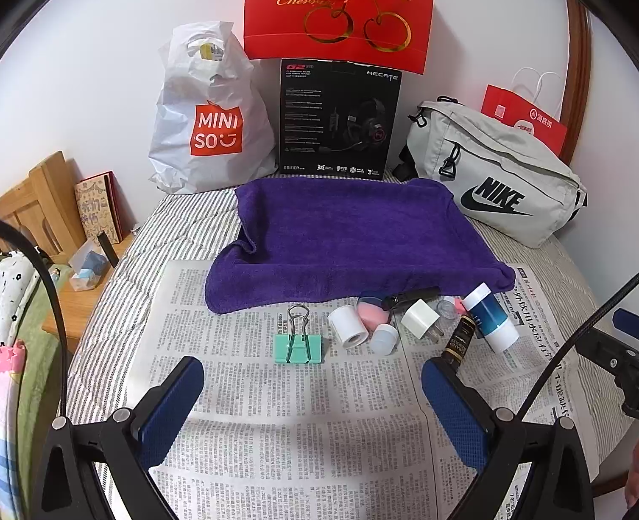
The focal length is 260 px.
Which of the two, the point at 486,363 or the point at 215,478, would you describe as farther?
the point at 486,363

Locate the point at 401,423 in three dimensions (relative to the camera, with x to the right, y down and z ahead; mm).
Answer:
(70, 133, 177)

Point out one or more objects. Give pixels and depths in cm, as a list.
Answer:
- clip [299, 341]: 22.1 cm

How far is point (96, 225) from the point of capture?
0.565 m

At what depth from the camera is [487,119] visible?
1.201ft

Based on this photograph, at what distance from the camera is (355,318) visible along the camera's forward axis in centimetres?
23.4

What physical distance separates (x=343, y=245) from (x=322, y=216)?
0.070 metres

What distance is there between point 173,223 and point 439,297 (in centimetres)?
40.2

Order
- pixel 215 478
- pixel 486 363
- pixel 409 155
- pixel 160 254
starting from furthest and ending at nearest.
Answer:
pixel 409 155
pixel 160 254
pixel 486 363
pixel 215 478

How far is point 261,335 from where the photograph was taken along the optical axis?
0.241 meters

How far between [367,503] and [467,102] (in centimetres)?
71.9

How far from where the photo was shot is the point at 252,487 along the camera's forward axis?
13.1 centimetres

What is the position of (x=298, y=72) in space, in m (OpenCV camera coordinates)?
(-0.033, -0.323, 0.361)

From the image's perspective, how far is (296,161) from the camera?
485 mm

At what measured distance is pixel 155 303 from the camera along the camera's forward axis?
0.253 m

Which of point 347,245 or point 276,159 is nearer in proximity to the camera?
point 347,245

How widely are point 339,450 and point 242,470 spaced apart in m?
0.076

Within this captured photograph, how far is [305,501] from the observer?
0.126 meters
